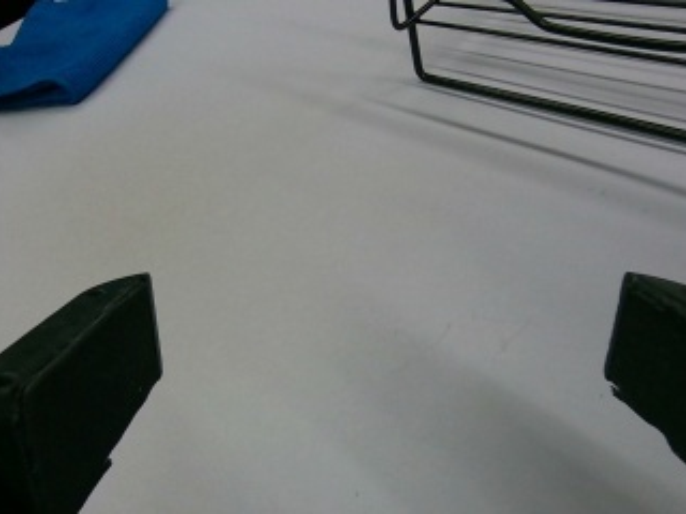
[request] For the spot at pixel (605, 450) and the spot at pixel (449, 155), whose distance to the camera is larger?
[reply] The spot at pixel (449, 155), by depth.
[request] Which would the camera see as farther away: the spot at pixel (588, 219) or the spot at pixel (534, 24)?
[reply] the spot at pixel (534, 24)
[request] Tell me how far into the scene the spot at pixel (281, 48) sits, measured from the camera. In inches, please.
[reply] Maybe 12.5 inches.
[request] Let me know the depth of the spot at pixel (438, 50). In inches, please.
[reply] It's roughly 10.5 inches from the lens.
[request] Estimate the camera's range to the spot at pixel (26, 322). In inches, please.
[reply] Looks like 8.2 inches.
